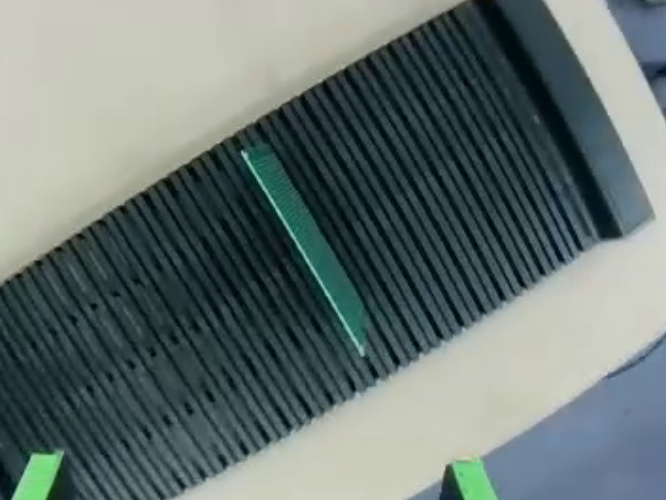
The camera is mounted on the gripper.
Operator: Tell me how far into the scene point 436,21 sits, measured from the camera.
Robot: Close to 40.8 centimetres.
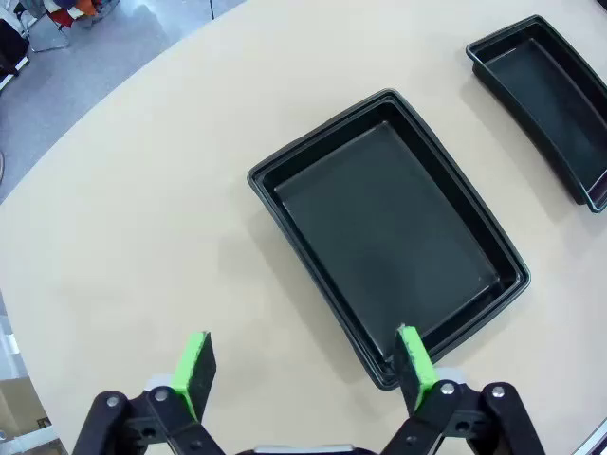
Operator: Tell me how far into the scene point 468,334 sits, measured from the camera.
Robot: Close to 21.2 centimetres.
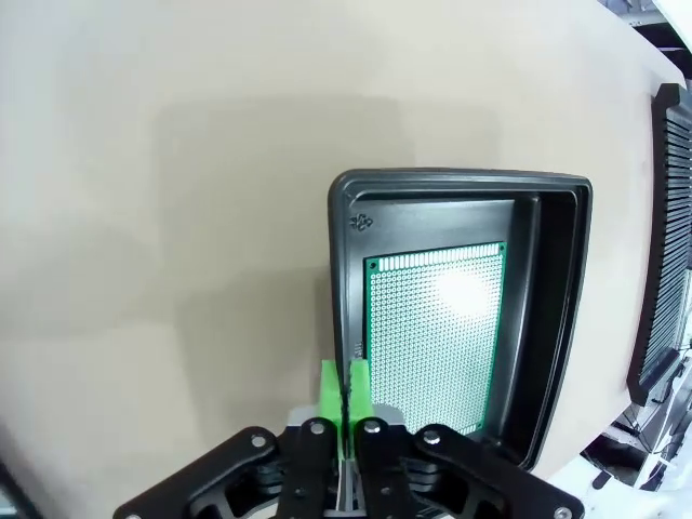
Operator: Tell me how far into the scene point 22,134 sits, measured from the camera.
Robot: Close to 12.4 centimetres.
